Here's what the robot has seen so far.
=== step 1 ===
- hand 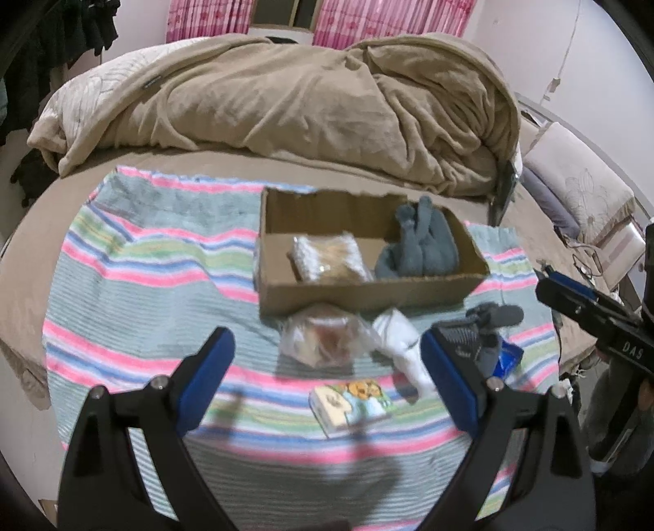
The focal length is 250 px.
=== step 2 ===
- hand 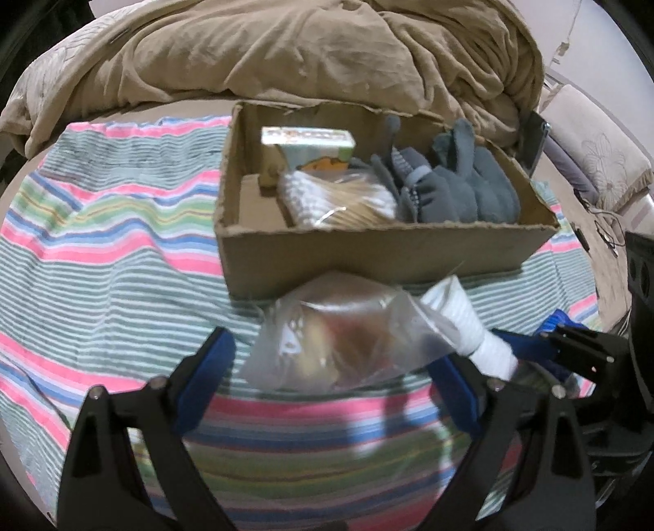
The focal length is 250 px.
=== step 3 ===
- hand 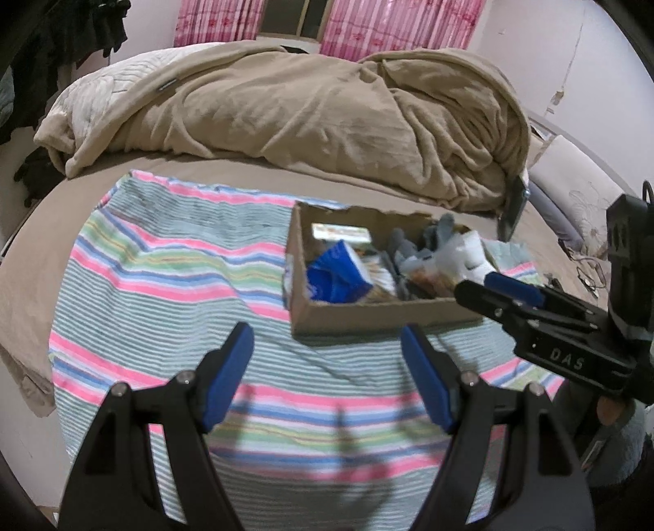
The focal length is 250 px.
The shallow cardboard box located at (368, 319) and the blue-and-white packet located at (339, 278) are 4.4 centimetres apart.
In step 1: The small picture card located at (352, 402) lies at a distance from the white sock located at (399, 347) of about 6.9 centimetres.
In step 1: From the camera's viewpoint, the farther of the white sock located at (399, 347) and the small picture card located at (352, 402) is the white sock.
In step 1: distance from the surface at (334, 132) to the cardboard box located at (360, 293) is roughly 36.1 centimetres
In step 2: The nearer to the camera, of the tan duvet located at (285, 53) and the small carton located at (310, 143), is the small carton.
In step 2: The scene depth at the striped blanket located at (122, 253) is 13.2 centimetres.
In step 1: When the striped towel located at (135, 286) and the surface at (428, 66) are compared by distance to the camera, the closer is the striped towel located at (135, 286).
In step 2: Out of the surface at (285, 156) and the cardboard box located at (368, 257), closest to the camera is the cardboard box located at (368, 257).
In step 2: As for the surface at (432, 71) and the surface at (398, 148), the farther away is the surface at (432, 71).
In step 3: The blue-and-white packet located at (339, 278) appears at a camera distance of 22.0 centimetres.
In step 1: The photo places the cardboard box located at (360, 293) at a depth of 21.8 centimetres.
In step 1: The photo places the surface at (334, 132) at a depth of 44.3 centimetres.
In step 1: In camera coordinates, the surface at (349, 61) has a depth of 52.5 centimetres.
